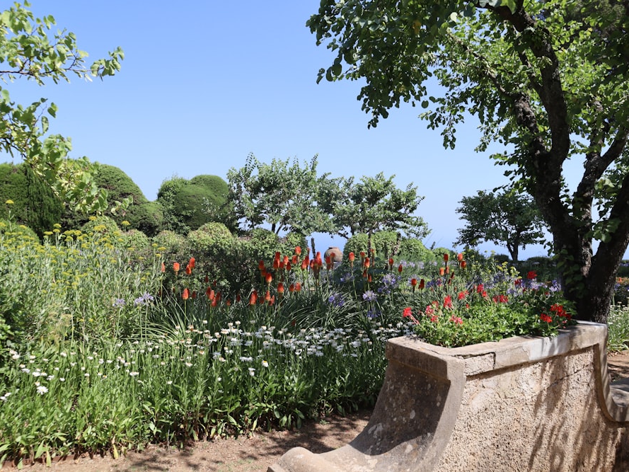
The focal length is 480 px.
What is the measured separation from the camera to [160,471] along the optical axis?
3502mm

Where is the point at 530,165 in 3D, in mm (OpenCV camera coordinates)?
(2691, -882, 5991)

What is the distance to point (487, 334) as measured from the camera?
10.5ft

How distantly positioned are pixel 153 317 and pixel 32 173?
10.0 meters

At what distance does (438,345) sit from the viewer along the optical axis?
3081mm

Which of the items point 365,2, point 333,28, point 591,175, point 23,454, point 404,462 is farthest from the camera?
point 591,175

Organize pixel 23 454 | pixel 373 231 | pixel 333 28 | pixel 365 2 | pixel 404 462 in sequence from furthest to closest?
pixel 373 231
pixel 333 28
pixel 365 2
pixel 23 454
pixel 404 462

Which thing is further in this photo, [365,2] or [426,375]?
[365,2]

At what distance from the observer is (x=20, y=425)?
360cm

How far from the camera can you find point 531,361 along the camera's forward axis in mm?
3125

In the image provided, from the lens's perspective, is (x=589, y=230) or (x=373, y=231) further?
(x=373, y=231)

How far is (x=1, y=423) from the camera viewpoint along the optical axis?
11.8ft

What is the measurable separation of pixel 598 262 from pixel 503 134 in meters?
3.02

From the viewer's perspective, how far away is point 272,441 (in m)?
4.06

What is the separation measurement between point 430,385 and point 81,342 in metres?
3.71

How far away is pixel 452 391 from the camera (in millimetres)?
2710

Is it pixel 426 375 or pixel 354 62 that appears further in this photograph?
pixel 354 62

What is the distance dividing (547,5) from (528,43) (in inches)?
86.8

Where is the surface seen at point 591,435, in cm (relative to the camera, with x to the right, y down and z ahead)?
(215, 155, 372)

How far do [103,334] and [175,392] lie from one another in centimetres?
135

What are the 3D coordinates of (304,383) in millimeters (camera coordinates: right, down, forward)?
(-93, 1377, 4476)

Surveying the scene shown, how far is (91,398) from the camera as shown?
152 inches

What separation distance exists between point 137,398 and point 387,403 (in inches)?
87.8
